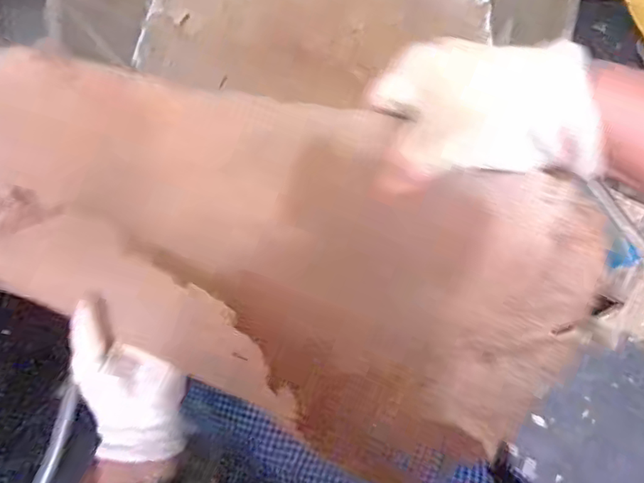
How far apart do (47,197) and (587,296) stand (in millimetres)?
455

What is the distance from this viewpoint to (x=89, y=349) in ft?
1.540

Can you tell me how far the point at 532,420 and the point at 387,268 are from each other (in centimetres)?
77.3

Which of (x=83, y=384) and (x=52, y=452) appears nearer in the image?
(x=83, y=384)

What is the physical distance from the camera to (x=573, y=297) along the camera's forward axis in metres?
0.292

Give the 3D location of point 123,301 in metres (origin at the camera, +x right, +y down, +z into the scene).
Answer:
(-0.183, 0.054, 0.518)

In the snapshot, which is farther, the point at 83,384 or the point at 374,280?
the point at 83,384

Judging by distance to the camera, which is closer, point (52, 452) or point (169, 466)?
point (169, 466)

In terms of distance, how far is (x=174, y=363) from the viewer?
19.61 inches

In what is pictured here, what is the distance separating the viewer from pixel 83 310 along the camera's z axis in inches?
18.24

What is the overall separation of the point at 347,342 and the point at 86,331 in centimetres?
23.2

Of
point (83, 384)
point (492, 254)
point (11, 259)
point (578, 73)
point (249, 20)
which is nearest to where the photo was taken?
point (578, 73)

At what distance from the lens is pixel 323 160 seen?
319mm

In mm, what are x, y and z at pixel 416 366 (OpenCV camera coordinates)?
(65, 83, 355)

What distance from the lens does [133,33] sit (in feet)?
3.058

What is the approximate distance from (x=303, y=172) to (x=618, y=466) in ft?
3.047

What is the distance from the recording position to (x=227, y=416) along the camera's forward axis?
49.2 cm

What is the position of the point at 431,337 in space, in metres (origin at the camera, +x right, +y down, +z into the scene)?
(0.072, 0.061, 0.340)

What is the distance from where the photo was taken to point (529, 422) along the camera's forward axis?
95.7 cm

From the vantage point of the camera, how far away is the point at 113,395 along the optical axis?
48.2 cm

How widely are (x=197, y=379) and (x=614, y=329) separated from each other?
82.3 cm

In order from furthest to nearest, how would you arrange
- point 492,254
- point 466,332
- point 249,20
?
1. point 249,20
2. point 466,332
3. point 492,254

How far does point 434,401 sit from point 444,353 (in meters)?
0.040
